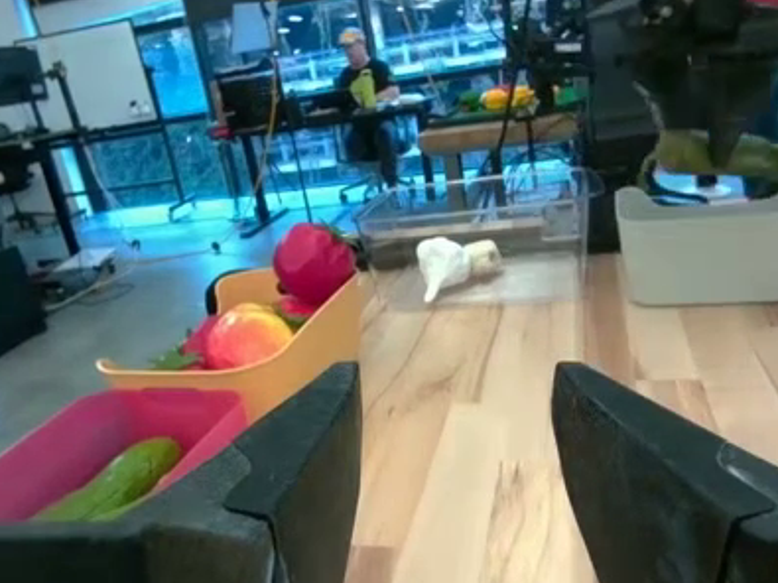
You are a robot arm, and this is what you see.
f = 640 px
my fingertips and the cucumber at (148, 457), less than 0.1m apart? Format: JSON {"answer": false}
